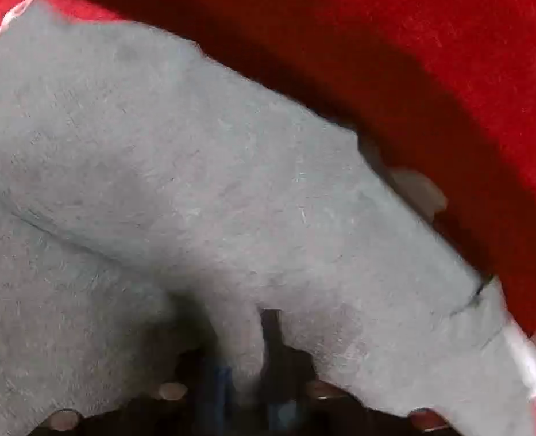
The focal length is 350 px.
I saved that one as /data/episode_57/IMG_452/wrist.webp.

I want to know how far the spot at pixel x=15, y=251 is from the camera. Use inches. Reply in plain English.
It's 4.3 in away.
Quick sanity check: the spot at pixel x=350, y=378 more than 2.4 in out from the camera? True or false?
true
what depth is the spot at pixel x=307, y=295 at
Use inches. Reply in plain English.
Estimated at 5.5 in.
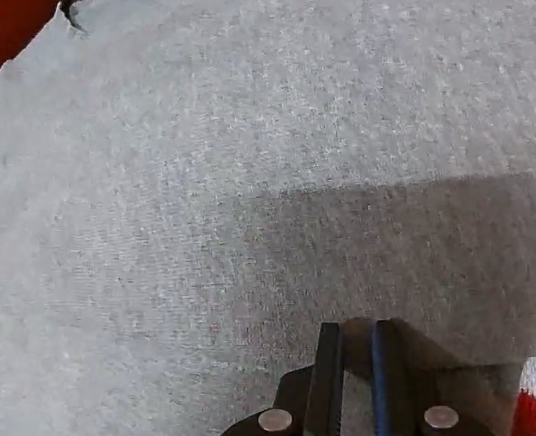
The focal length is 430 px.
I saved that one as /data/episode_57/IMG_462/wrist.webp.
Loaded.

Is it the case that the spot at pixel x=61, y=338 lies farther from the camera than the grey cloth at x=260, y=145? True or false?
true
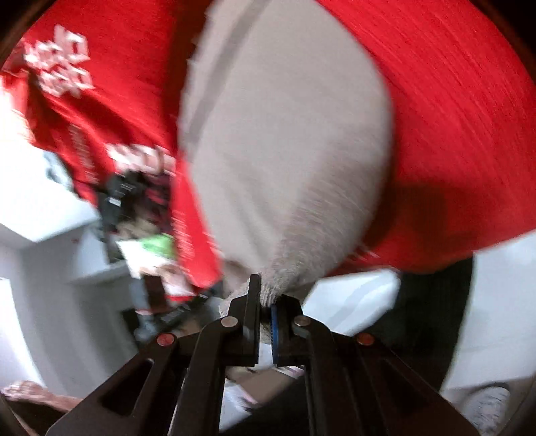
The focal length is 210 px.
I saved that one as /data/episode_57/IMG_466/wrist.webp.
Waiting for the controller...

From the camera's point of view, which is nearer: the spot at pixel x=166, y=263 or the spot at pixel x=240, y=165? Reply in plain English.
Looks like the spot at pixel x=240, y=165.
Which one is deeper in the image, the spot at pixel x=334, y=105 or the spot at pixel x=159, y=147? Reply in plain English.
The spot at pixel x=159, y=147 is further away.
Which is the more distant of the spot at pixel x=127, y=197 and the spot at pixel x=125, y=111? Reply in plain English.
The spot at pixel x=127, y=197 lies farther out.
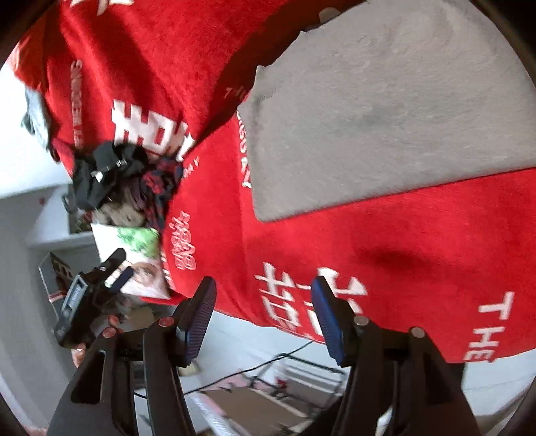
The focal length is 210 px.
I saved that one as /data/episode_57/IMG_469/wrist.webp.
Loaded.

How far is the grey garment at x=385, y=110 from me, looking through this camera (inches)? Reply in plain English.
It's 6.2 in away.
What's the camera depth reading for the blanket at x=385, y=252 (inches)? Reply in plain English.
Close to 7.3 in.
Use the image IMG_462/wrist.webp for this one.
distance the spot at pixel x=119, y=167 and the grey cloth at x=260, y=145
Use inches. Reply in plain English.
Looks like 3.0 in.
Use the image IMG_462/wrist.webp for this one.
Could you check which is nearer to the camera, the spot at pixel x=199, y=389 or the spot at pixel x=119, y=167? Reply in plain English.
Closer: the spot at pixel x=199, y=389
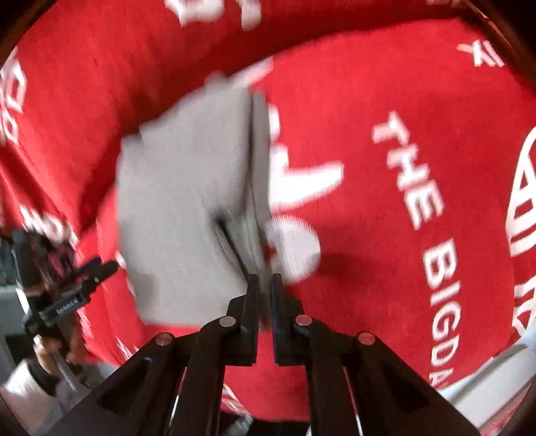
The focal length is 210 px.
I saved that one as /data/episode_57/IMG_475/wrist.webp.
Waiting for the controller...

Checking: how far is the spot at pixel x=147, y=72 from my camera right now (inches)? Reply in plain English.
I'd say 6.8 in.
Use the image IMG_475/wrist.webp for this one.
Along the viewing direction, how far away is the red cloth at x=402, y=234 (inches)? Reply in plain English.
5.6 in, roughly.
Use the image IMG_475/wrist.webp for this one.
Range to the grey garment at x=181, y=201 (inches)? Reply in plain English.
The camera is 8.2 in from the grey garment at x=181, y=201.
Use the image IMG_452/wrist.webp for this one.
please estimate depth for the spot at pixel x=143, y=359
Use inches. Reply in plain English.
Maybe 4.5 in.
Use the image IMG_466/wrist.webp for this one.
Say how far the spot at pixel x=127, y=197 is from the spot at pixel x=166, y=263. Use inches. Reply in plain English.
Best guess: 16.1 in.
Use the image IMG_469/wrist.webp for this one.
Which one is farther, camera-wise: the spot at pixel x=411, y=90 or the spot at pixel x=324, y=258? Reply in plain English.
Farther: the spot at pixel x=324, y=258
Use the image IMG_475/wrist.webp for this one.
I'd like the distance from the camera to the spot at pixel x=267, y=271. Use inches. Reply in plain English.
6.9 in or so.
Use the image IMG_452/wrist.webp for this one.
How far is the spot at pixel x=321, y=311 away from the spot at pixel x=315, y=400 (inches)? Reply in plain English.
approx 2.3 in
